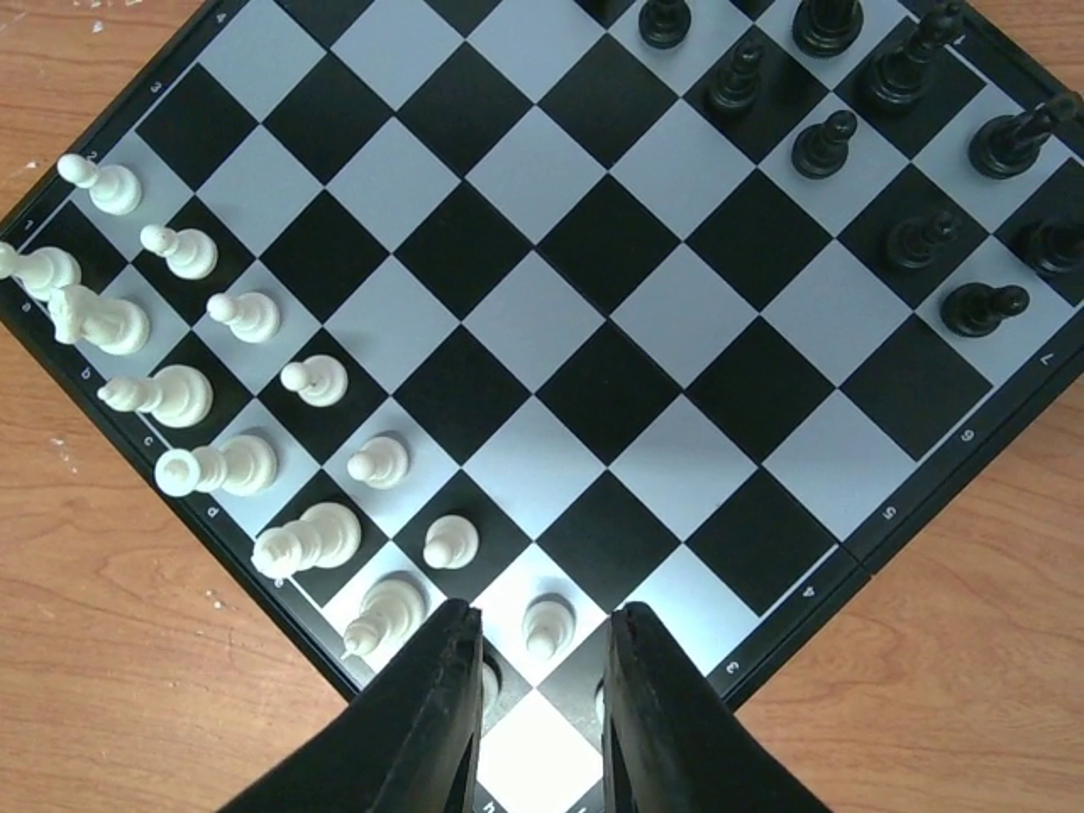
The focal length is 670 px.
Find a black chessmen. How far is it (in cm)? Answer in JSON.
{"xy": [822, 144], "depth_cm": 18.7}
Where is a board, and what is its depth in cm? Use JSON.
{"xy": [641, 348], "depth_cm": 20.0}
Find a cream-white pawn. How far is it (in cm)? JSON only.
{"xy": [114, 187], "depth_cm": 21.0}
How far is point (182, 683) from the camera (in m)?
0.227
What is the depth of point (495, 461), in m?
0.203
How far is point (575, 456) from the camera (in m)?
0.201
